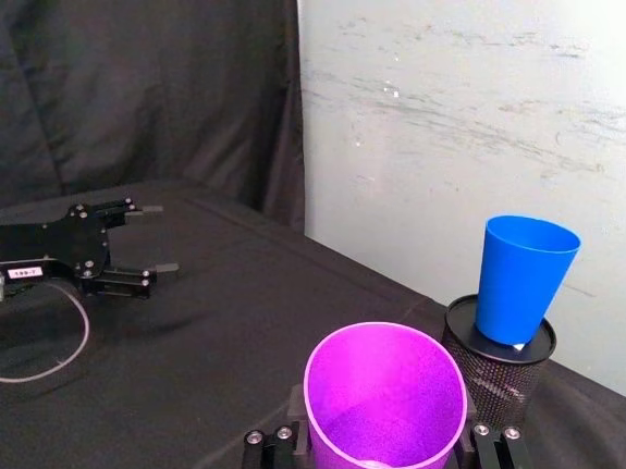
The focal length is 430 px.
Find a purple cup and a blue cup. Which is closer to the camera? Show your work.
Purple cup: at (385, 396), depth ≈ 17.6 cm
Blue cup: at (528, 250), depth ≈ 27.1 cm
Compare the depths: 17.6 < 27.1
Closer: purple cup
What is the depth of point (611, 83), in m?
0.555
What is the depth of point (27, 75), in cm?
63.2
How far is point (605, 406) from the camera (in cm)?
39.6
